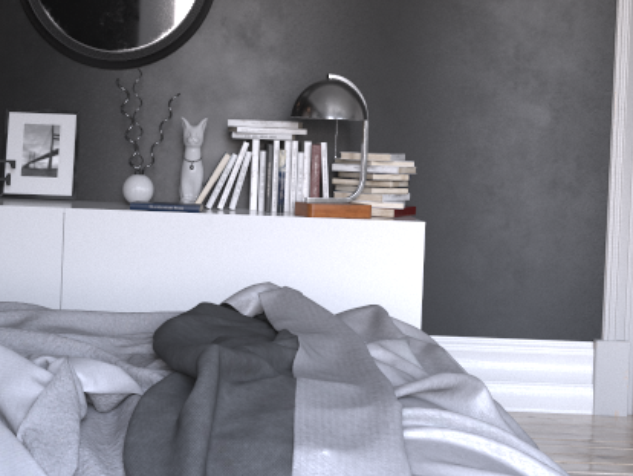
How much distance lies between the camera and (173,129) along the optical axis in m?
6.12

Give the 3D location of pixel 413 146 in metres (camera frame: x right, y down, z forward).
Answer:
(0.44, -0.42, 6.22)

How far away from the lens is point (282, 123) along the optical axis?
5.82 metres

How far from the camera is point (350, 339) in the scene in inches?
135

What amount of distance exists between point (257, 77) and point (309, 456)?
3.91m

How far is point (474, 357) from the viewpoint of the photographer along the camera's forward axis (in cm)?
630

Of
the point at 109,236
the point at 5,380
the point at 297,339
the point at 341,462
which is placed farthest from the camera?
the point at 109,236

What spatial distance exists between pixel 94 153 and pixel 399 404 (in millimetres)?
3697

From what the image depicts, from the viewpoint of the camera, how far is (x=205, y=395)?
246 centimetres

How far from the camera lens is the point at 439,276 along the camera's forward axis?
628 cm

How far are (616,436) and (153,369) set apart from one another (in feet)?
11.3

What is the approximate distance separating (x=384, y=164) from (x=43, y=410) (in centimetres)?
350

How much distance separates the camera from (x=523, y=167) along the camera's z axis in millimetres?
6274

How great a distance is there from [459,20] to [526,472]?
3838mm

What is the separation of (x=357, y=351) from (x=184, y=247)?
7.54ft

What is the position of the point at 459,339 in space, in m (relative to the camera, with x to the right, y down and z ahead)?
(0.65, 0.46, 6.30)

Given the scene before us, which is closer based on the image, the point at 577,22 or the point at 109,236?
the point at 109,236

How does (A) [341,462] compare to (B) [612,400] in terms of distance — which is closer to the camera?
(A) [341,462]

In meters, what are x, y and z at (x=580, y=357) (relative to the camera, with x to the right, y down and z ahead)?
(1.19, 0.54, 6.34)

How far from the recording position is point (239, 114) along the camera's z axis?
6.14 meters

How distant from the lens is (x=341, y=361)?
3.26 m

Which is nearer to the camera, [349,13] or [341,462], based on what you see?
[341,462]

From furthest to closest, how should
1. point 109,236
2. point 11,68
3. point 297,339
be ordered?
point 11,68 → point 109,236 → point 297,339
